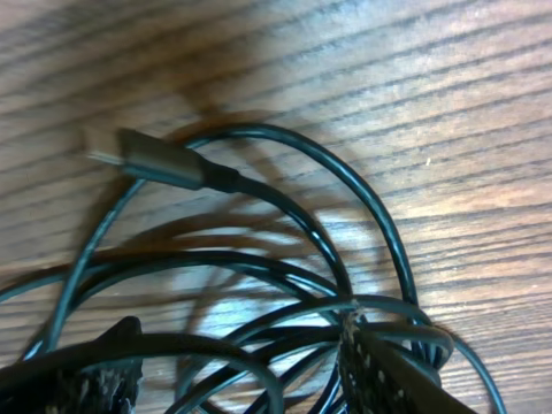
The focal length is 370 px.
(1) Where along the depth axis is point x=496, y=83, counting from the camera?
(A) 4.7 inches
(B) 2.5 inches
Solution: (A)
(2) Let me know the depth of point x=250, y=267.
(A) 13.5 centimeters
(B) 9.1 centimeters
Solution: (A)
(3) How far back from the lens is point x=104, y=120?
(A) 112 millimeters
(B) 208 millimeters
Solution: (A)
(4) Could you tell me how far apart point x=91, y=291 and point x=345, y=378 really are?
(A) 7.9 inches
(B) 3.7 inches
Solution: (B)
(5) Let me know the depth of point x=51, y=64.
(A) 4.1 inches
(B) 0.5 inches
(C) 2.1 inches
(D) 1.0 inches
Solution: (A)
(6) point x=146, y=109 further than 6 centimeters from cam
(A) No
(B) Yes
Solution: (B)
